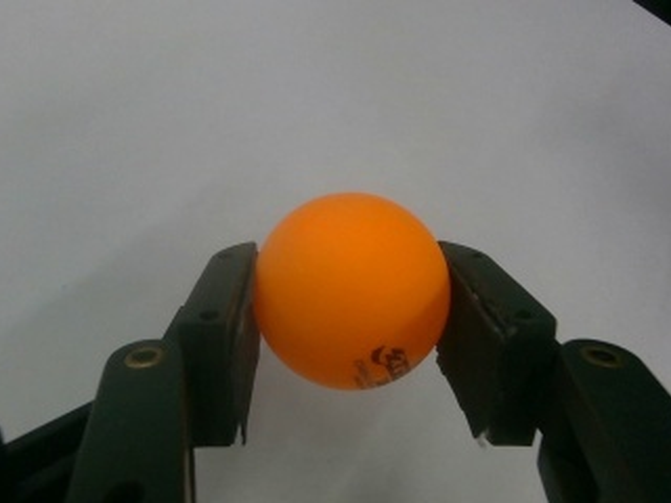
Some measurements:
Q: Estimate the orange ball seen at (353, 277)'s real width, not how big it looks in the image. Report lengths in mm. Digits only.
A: 34
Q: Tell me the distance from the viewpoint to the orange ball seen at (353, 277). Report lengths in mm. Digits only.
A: 68
